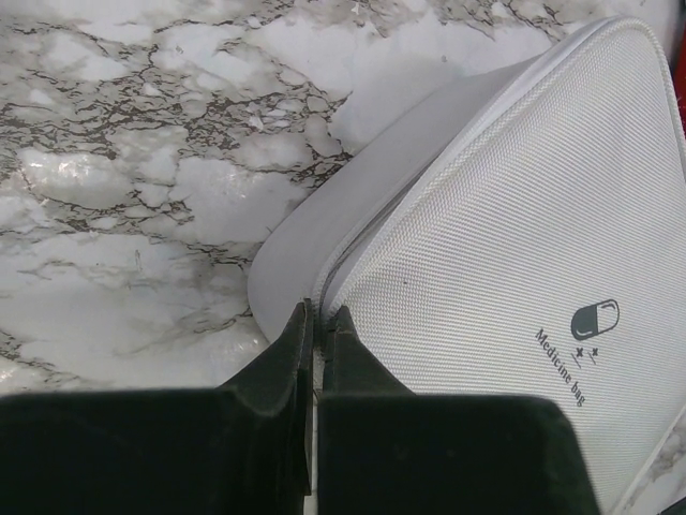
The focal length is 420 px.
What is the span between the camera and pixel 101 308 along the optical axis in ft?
0.62

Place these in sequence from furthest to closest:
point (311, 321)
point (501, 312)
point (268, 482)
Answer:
point (501, 312), point (311, 321), point (268, 482)

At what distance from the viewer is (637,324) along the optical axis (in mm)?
230

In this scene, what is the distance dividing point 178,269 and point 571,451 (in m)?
0.20

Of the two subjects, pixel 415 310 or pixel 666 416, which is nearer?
pixel 415 310

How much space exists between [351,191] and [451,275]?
6.1cm

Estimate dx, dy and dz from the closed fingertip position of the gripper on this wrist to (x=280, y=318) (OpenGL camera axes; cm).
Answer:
(-2.2, -0.5, -3.1)

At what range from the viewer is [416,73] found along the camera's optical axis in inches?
9.87

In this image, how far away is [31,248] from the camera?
0.17 m

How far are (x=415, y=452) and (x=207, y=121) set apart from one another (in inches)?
7.84

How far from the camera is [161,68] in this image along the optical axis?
0.19 m

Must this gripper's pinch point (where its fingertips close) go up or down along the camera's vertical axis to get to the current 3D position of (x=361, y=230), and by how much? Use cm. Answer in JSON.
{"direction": "up", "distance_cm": 3.0}

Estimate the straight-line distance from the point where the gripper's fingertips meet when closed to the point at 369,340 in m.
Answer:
0.02

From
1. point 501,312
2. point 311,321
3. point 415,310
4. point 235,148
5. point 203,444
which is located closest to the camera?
point 203,444

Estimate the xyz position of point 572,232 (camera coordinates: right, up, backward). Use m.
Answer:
(0.105, 0.014, -0.193)

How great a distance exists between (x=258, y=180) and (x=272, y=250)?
0.04 meters

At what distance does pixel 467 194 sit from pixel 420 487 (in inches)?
5.64

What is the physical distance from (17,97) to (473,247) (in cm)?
18.9

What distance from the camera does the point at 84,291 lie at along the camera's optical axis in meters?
0.18

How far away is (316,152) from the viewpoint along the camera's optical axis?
8.95 inches

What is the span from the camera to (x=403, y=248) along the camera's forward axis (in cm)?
15.1

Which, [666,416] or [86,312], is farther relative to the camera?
[666,416]

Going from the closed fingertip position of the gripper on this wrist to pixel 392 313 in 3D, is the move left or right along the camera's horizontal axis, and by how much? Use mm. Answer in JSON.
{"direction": "right", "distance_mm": 24}

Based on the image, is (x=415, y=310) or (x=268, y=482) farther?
(x=415, y=310)

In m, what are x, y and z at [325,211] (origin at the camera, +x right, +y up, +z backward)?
(-0.009, 0.023, -0.193)

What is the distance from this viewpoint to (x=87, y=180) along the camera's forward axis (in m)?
0.18

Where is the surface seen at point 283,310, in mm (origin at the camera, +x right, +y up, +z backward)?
(-26, -20, -174)
